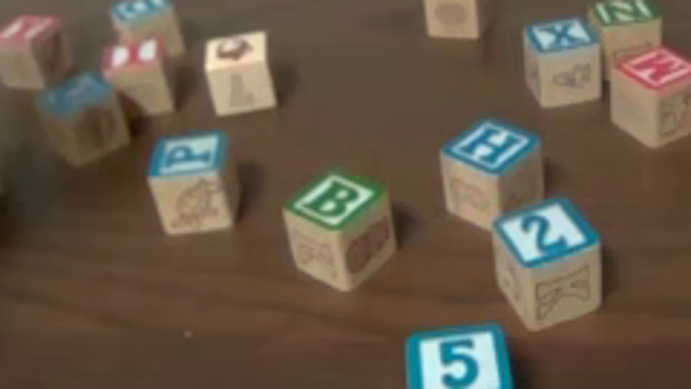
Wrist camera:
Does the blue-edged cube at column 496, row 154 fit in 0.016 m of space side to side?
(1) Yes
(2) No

(2)

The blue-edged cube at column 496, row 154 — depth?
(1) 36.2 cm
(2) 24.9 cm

(1)

